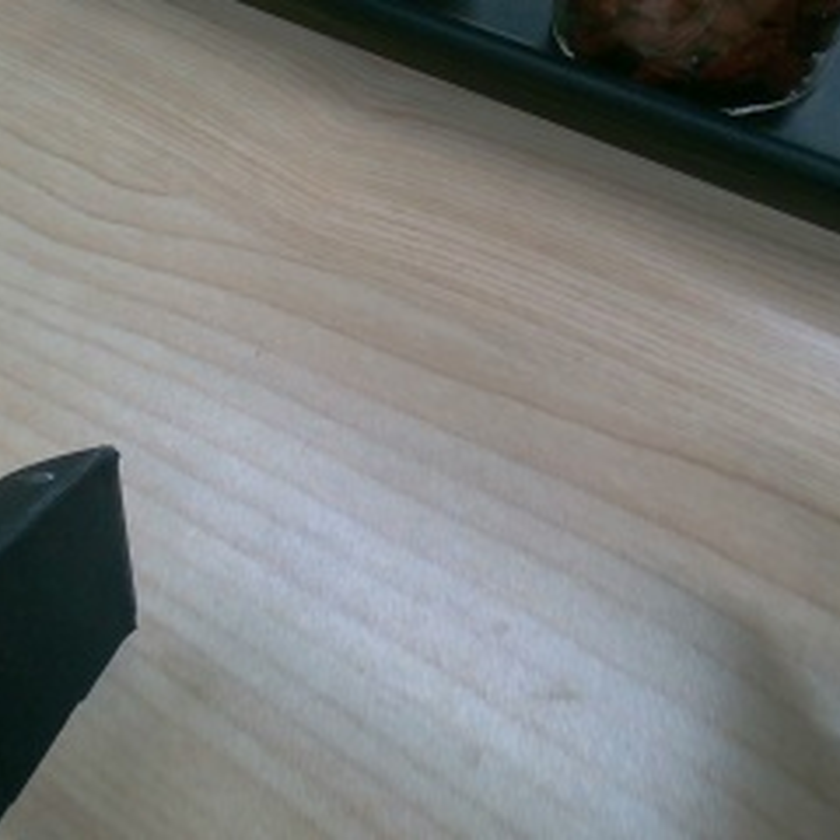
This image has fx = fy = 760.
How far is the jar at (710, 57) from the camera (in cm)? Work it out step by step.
True size ≈ 5.0 cm
Opposite edges: (575, 57), (820, 57)
Size in pixels = 820 − 575 = 245 px
Depth = focal length × true size ÷ size in pixels = 760 × 5.0 ÷ 245 = 15.5 cm
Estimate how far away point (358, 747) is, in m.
0.099
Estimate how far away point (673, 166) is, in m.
0.166
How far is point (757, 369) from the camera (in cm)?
13.5
